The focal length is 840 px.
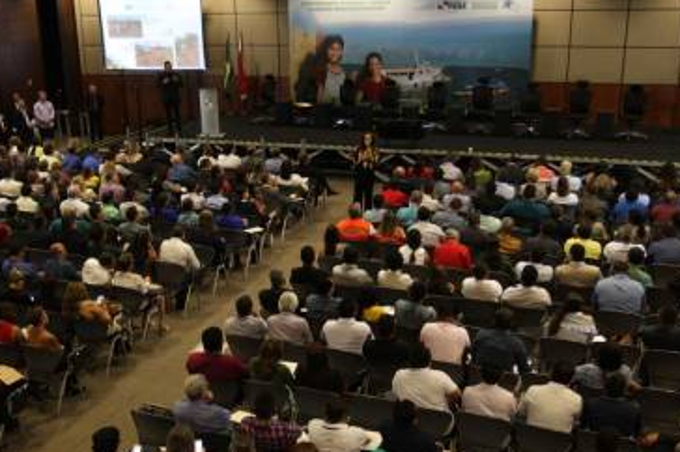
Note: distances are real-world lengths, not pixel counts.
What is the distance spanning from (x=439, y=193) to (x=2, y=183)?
7.05 metres

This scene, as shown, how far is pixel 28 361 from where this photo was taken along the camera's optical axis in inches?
309

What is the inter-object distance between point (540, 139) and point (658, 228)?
23.7ft

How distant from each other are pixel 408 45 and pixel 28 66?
10355mm

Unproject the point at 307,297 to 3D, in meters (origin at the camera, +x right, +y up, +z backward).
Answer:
(-0.35, -0.76, -8.69)

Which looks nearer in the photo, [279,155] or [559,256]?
[559,256]

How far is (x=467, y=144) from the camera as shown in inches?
690

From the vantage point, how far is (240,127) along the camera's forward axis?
20.2m

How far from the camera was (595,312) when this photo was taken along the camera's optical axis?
8490 mm

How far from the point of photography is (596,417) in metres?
6.31

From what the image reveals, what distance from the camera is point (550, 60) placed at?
19666 millimetres

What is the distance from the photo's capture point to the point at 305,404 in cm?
680

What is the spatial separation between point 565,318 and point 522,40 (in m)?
12.5

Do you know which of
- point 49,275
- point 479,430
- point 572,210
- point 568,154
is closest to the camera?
point 479,430

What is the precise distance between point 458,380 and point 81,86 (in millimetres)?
19297

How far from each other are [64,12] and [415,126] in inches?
443

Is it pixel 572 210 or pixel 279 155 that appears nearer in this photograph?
pixel 572 210

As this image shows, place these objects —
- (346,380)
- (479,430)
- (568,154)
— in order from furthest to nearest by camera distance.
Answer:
(568,154)
(346,380)
(479,430)

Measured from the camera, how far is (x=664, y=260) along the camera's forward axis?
32.7 feet

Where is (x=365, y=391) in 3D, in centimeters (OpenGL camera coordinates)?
(23, -152, -763)

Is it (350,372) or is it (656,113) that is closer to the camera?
(350,372)

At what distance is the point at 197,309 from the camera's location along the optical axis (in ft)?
35.9

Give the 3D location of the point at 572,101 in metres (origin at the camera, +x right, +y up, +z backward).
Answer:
(4.94, 2.61, -18.79)
